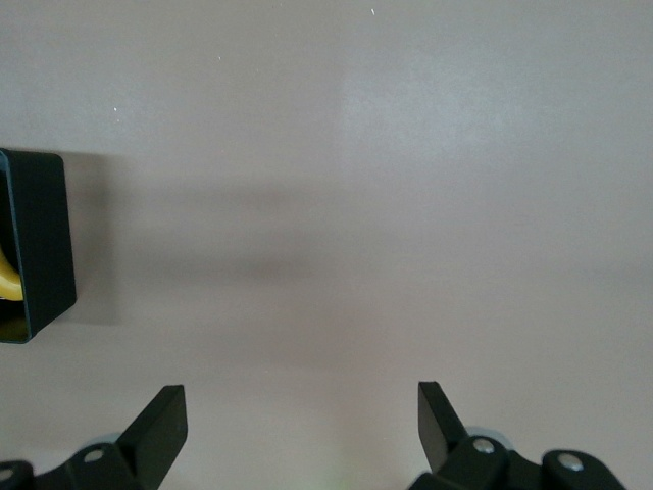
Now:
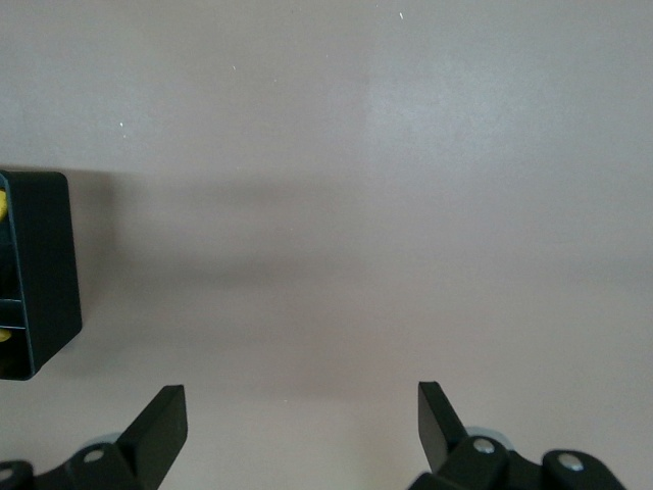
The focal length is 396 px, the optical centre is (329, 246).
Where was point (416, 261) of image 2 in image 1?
[388, 241]
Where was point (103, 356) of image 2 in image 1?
[96, 329]
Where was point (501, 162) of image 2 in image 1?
[466, 149]
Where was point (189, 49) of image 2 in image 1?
[178, 40]
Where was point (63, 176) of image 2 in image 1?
[60, 158]
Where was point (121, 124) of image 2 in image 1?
[115, 109]
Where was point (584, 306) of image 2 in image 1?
[545, 285]
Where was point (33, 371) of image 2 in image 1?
[29, 336]
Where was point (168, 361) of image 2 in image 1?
[157, 334]
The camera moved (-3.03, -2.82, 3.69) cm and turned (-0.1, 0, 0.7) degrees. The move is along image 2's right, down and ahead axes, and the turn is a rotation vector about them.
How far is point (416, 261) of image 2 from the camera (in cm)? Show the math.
Match in image 1: (388, 241)
Lens distortion: small
With the camera's turn undone = (388, 241) rotated by (0.1, 0, -0.7) degrees = (388, 240)
Disparity in x = 388 − 416 = -28 px
Pixels from centre = 388 − 329 = 59 px
Depth = (focal length × move right − pixels from centre × move ahead) / disparity = (396 × (-3.03) − 59 × 3.69) / (-28) = (-1199.88 − 217.71) / (-28) = -1417.59 / (-28) = 50.6 cm
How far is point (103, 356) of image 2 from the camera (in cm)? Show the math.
Match in image 1: (96, 329)
Lens distortion: small
With the camera's turn undone = (96, 329) rotated by (0.1, 0, -0.7) degrees = (97, 331)
Disparity in y = 331 − 356 = -25 px
Pixels from centre = 331 − 246 = 85 px
Depth = (focal length × move down − pixels from centre × move ahead) / disparity = (396 × (-2.82) − 85 × 3.69) / (-25) = (-1116.72 − 313.65) / (-25) = -1430.37 / (-25) = 57.2 cm
